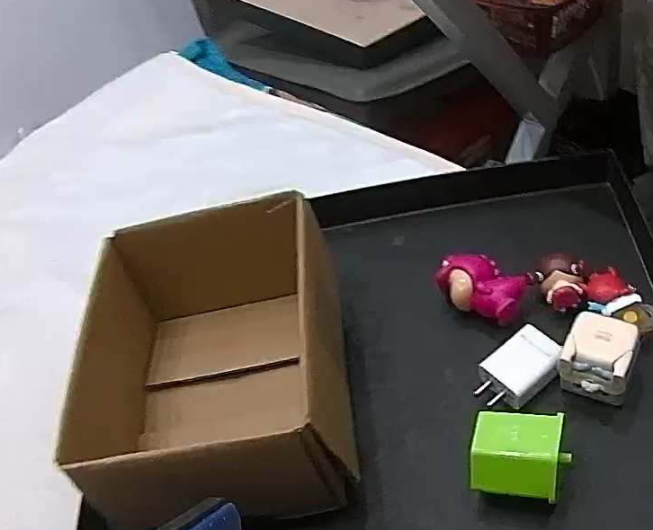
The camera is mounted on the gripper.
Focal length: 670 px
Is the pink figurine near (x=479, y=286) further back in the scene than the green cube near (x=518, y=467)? Yes.
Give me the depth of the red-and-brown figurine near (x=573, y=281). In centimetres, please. It's roughly 43.8 cm from the lens.
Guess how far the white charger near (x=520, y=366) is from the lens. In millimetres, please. It's 406 mm away.
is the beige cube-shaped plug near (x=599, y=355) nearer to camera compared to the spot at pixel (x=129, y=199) Yes.
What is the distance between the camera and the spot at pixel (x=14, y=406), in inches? Close to 20.6 in.
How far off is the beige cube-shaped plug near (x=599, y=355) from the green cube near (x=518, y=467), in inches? Roughly 3.5 in in a straight line.
